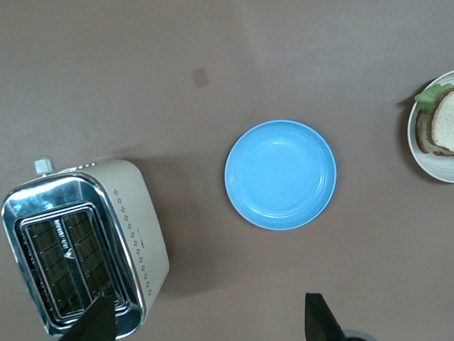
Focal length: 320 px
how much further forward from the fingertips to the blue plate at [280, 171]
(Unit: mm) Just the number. 426
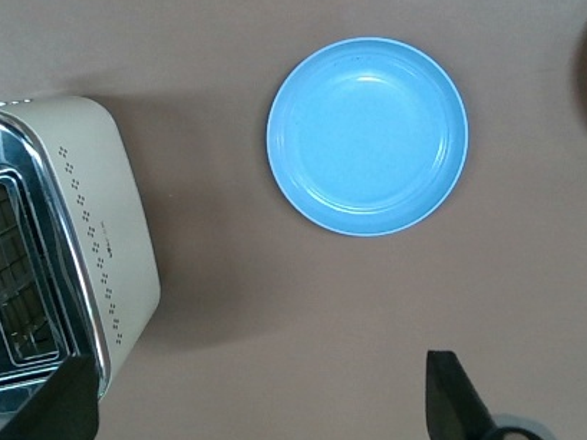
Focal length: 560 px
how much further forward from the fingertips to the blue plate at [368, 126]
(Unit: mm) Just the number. 405
